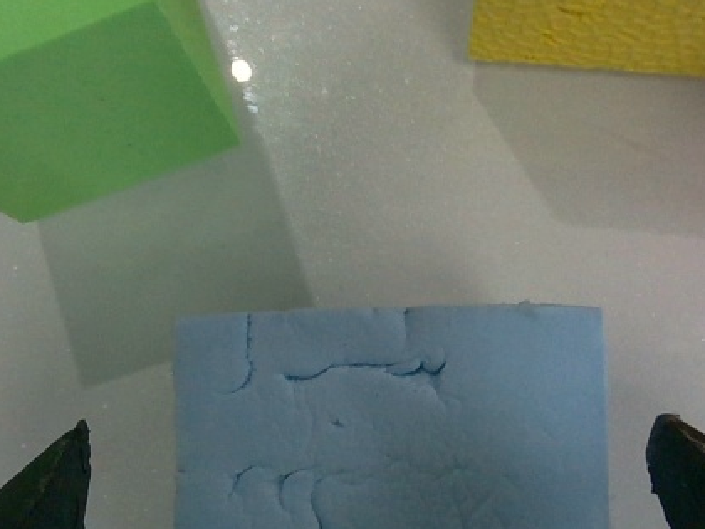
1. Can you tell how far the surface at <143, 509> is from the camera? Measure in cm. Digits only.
16.0
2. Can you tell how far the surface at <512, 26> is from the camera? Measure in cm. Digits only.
15.8
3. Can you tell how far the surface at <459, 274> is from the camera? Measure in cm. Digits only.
16.8
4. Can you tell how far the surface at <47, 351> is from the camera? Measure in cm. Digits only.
17.0
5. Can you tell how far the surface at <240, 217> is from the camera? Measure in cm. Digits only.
17.5
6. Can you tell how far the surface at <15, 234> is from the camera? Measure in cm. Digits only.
17.8
